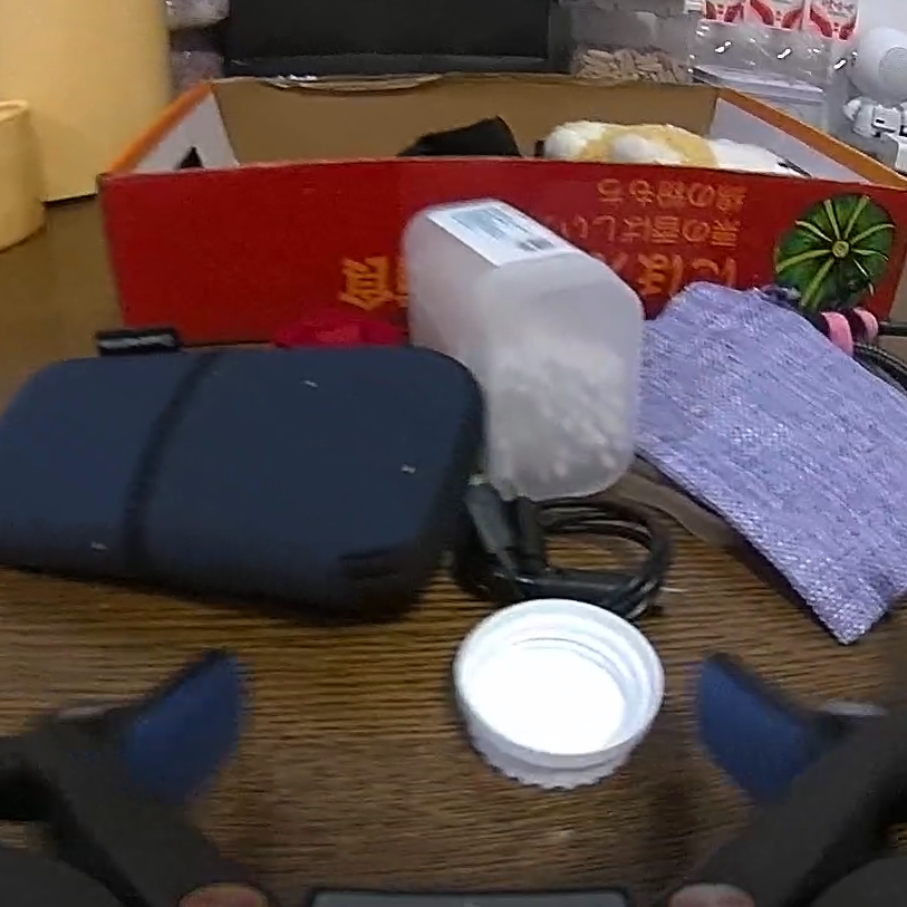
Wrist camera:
Tell me the distance from the camera to the purple woven pouch. Approximately 0.238 m.
For my lab report, what is the width of the white bottle cap at (559, 686)? roughly 0.041 m
